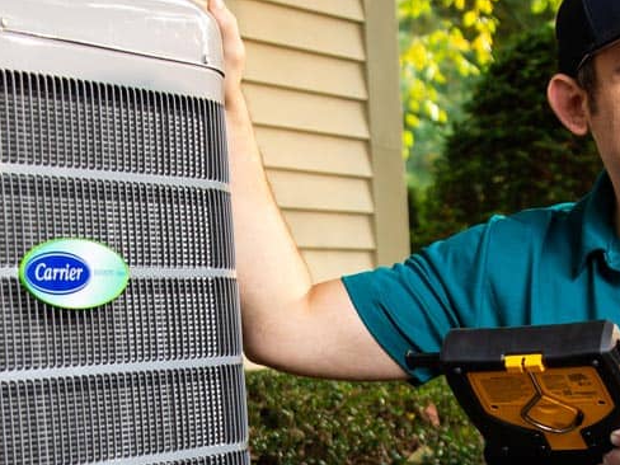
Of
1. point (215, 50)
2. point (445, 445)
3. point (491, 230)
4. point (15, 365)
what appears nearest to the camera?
point (15, 365)

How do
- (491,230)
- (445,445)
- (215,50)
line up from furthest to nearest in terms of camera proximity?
(445,445) → (491,230) → (215,50)

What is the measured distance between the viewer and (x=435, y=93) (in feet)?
41.4

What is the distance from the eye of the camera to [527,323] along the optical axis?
2.41 metres

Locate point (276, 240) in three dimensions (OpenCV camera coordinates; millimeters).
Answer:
(-47, 11, 2367)

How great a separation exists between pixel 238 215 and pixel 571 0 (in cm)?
53

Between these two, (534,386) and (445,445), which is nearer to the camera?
(534,386)

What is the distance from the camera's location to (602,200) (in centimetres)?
242

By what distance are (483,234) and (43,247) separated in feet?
3.19

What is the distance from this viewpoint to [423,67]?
38.5 ft

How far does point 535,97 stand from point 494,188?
76 cm

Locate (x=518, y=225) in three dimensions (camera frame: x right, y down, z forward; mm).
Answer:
(301, -10, 2504)

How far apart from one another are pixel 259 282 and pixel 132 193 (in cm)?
59

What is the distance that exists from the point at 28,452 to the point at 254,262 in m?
0.74

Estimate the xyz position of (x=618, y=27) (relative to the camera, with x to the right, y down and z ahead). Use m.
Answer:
(0.39, -0.26, 2.19)

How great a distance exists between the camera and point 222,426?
76.9 inches

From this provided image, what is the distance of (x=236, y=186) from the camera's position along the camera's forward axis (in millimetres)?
2355

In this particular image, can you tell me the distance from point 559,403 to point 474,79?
16260mm

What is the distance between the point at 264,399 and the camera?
439cm

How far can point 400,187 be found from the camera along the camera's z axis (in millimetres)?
6717

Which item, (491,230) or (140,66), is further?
(491,230)

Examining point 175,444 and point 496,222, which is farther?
point 496,222

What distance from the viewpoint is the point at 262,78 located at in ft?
18.9
